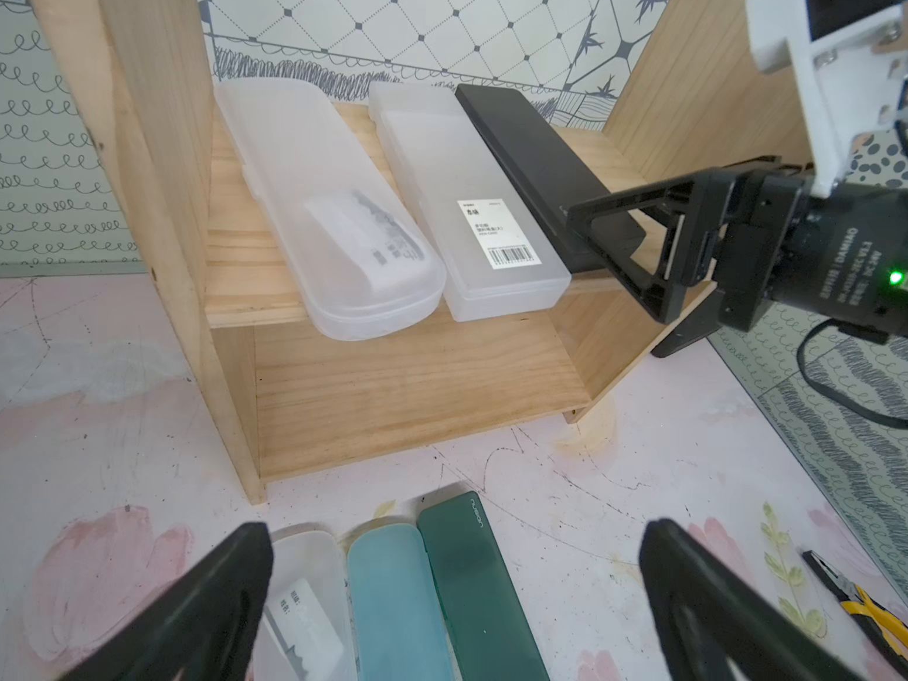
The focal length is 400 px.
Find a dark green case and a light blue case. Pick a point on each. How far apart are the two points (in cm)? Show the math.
Dark green case: pixel (489, 630), depth ≈ 35.6 cm
Light blue case: pixel (399, 620), depth ≈ 35.2 cm
Offset across the image ≈ 8.1 cm
Depth offset = 35.6 − 35.2 = 0.4 cm
Straight-line distance = √(offset across the image² + depth offset²) = √(8.1² + 0.4²) = 8.1 cm
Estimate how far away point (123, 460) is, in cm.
38.3
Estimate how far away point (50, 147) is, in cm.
41.2
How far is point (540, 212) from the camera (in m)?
0.255
